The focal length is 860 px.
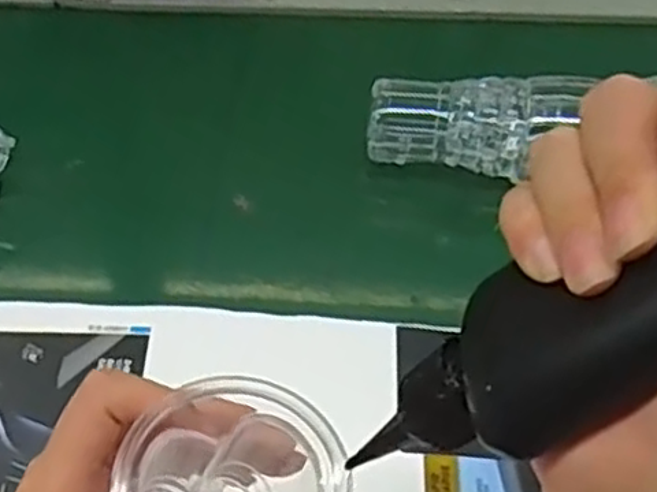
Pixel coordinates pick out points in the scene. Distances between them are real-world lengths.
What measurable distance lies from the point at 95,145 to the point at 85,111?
0.137 feet

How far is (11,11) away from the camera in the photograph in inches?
28.59

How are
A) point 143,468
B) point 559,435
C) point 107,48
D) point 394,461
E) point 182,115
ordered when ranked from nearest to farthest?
point 559,435
point 143,468
point 394,461
point 107,48
point 182,115

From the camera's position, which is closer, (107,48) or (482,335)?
(482,335)

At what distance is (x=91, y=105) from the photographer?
2.762 ft

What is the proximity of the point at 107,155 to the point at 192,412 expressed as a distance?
25.85 inches

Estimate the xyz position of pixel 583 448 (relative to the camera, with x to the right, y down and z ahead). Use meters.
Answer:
(0.060, 0.048, 0.202)

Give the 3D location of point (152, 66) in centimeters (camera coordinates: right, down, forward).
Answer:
(-17.1, -17.3, 84.3)

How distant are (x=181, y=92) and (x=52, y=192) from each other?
167 mm

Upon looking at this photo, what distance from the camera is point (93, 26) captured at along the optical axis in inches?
30.73

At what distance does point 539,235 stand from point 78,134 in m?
0.72

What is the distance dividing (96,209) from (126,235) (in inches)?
1.89

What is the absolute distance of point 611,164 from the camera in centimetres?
20.2

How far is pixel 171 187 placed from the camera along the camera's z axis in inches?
36.61

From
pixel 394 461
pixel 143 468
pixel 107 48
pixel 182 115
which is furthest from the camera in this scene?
pixel 182 115

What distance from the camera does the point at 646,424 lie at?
0.19 meters

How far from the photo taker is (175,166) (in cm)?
91.8

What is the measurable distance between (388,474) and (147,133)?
0.56 m

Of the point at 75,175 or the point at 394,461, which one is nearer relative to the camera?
the point at 394,461

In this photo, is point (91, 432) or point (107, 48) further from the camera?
point (107, 48)

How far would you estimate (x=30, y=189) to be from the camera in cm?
85.9

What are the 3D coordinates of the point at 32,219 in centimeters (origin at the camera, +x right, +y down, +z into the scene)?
(-30.6, -2.7, 87.3)

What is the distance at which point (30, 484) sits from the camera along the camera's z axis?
25.5 centimetres
